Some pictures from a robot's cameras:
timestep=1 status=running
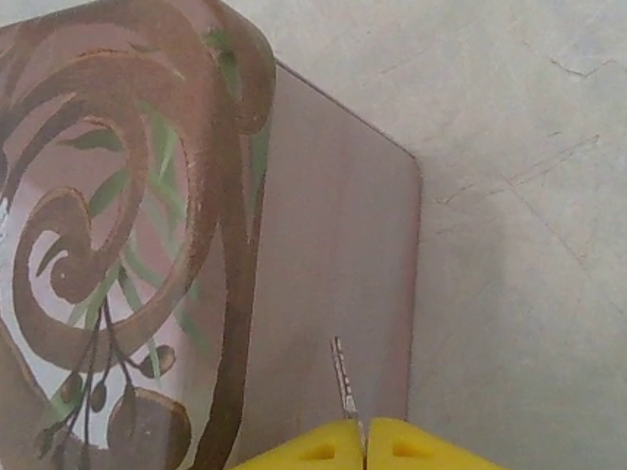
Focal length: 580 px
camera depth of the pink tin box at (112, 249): 8.7 cm.
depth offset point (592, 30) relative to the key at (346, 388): 3.0 cm.
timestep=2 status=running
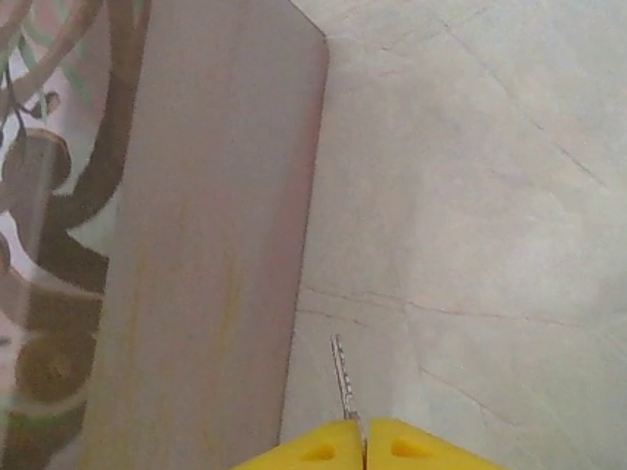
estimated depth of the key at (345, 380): 15.4 cm.
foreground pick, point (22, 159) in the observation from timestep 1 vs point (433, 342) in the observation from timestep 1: Point (22, 159) in the observation from timestep 1.
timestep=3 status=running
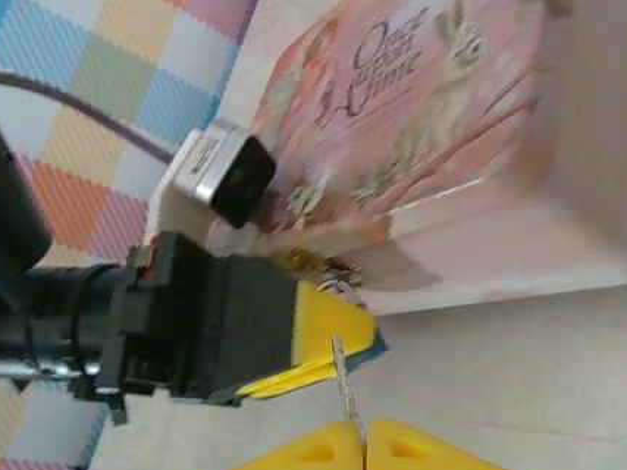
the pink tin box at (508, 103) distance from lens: 17.4 cm.
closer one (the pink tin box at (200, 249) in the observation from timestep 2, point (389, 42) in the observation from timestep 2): The pink tin box at (200, 249) in the observation from timestep 2.
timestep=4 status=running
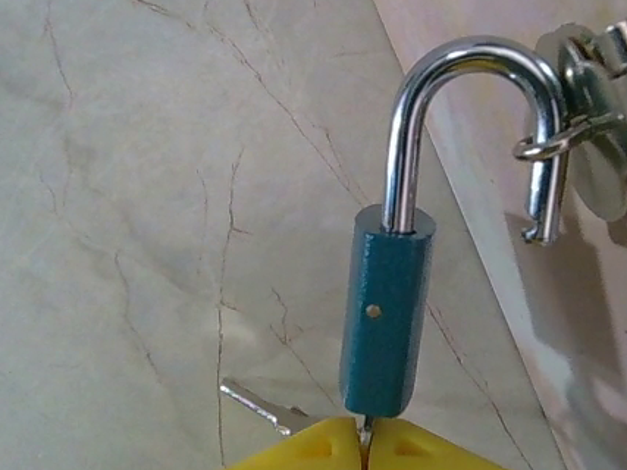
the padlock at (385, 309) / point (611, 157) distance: 3.2 cm.
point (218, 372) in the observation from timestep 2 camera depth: 13.8 cm.
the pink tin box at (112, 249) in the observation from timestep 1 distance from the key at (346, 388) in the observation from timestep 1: 4.9 cm.
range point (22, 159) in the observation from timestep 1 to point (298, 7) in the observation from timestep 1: 11.5 cm.
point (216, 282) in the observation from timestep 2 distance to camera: 13.4 cm.
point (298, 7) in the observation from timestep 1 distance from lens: 18.9 cm.
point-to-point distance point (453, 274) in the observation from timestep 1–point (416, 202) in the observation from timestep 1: 2.1 cm.
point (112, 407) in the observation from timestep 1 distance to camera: 8.2 cm.
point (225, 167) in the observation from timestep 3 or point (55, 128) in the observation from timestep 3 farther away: Point (55, 128) in the observation from timestep 3.
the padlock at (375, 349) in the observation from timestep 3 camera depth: 25.0 cm.
